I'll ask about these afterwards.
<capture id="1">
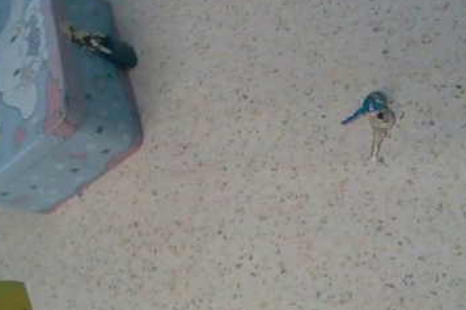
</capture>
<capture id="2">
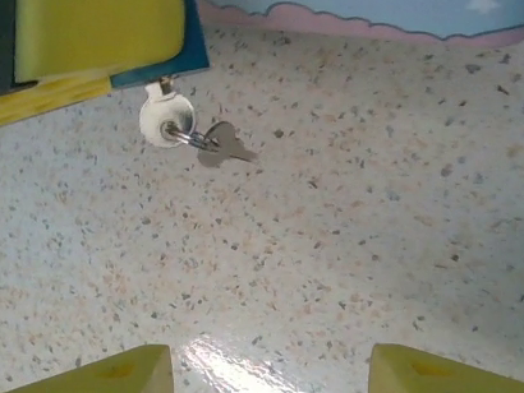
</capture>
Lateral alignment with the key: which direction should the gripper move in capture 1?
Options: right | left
right
